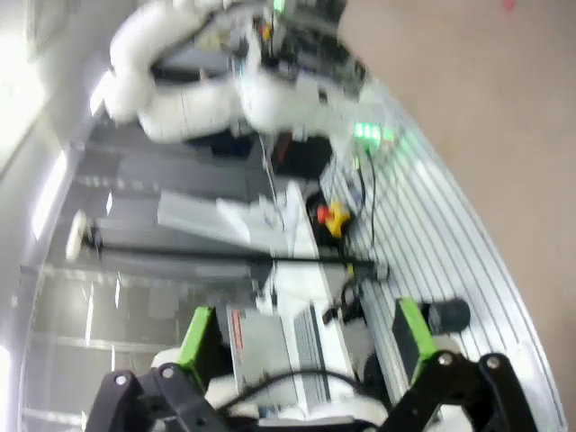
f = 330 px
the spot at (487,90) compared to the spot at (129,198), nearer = The spot at (487,90).
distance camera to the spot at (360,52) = 0.7 m.
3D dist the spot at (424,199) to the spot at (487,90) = 0.3 m.
